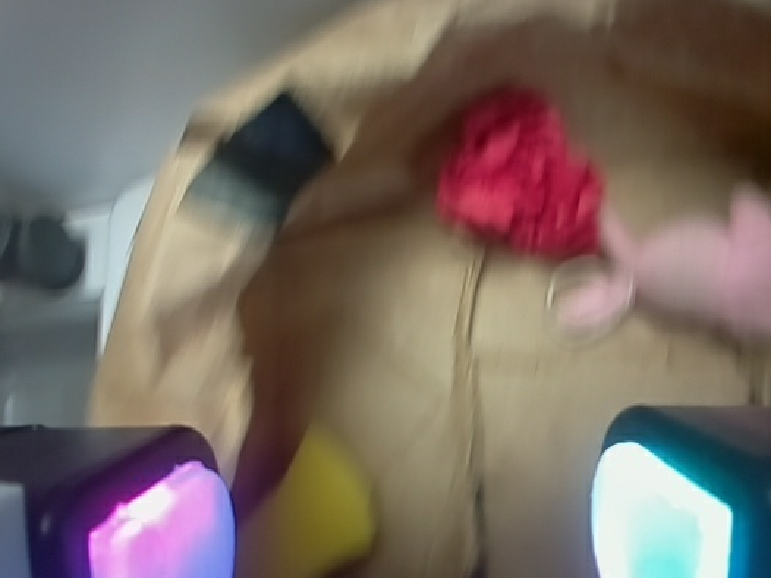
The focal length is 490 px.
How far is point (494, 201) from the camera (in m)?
0.168
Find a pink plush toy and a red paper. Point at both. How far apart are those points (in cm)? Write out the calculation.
Pink plush toy: pixel (740, 270), depth ≈ 15.5 cm
Red paper: pixel (521, 172), depth ≈ 17.6 cm
Difference in the image plane ≈ 7.8 cm
Depth difference = 17.6 − 15.5 = 2.1 cm
Straight-line distance = √(difference in the image plane² + depth difference²) = √(7.8² + 2.1²) = 8.1 cm
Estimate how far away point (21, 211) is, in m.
0.226
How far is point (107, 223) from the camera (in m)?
0.250
